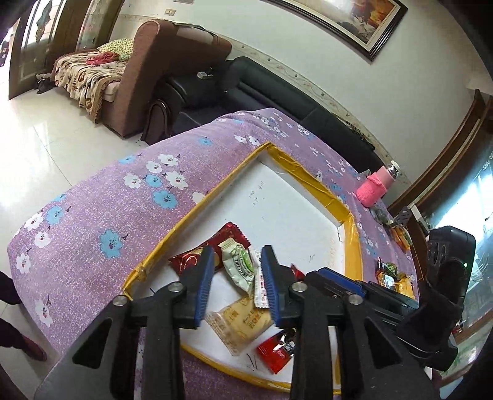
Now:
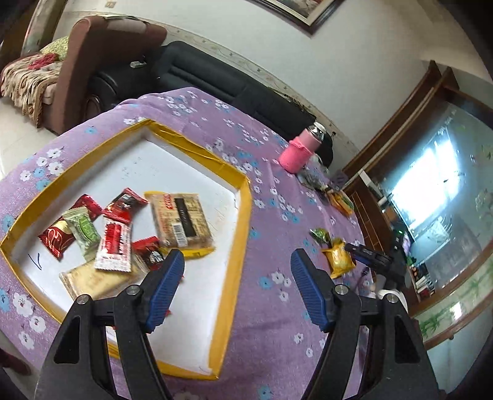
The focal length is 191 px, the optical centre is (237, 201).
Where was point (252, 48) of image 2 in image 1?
[316, 71]
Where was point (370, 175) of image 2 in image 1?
[420, 210]
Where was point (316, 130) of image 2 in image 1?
[393, 168]
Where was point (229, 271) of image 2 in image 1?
hidden
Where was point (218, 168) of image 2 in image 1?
[328, 201]
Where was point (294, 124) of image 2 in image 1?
[355, 153]
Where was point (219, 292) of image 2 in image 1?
hidden
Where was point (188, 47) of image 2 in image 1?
[256, 65]
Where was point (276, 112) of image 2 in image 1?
[338, 139]
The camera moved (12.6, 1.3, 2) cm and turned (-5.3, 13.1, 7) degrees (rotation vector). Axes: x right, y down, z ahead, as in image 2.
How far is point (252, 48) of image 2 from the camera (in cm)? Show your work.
Same point in image 1: (316, 71)
Lens distortion: too large to triangulate
Depth by eye ≈ 130.0 cm
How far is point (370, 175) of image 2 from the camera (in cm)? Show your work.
Same point in image 1: (420, 210)
Lens distortion: too large to triangulate
Depth by eye ≈ 137.2 cm
